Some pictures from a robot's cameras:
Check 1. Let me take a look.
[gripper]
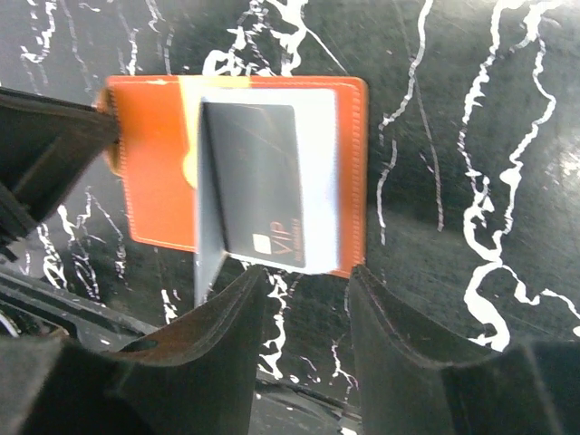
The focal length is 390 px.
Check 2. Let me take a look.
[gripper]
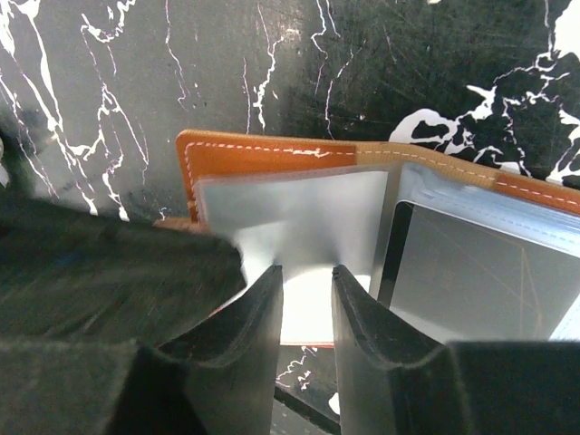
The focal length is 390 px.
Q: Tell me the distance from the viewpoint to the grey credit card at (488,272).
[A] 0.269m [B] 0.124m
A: B
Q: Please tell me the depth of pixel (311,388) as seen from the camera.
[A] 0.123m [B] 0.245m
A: B
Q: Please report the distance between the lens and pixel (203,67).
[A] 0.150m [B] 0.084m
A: A
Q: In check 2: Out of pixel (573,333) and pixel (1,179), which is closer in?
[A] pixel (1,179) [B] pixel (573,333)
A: B
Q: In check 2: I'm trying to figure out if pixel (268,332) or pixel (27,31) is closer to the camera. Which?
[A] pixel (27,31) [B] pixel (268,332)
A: B
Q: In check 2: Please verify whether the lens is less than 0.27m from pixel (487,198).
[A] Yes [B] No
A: A
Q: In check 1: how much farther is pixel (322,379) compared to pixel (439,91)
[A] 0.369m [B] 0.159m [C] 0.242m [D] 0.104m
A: D
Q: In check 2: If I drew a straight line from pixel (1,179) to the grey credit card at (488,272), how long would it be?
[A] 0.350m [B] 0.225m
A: A
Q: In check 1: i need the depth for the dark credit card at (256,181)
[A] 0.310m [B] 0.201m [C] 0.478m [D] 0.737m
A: B
